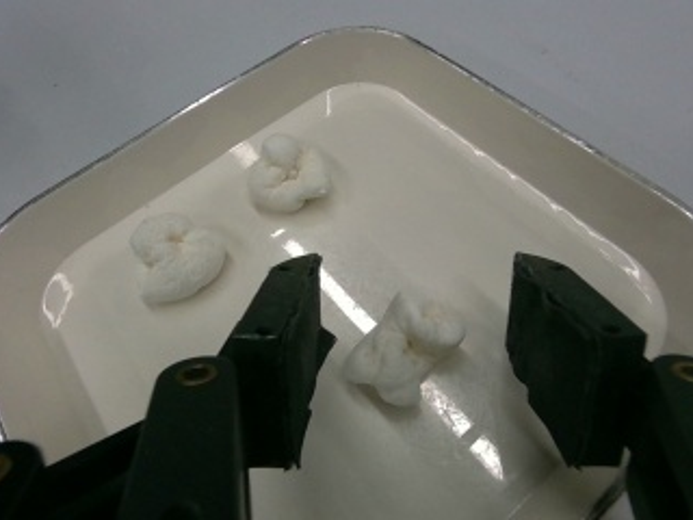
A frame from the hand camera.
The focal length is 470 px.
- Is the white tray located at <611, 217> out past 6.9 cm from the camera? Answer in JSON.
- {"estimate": true}
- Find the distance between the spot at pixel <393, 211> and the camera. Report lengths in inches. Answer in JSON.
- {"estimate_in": 5.5}
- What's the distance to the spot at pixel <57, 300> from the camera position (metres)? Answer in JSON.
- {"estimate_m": 0.142}
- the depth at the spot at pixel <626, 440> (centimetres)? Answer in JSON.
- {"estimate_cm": 6.6}
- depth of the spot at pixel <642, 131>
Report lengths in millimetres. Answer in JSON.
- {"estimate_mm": 142}
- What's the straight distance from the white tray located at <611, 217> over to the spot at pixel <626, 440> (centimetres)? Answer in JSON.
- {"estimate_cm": 7.0}
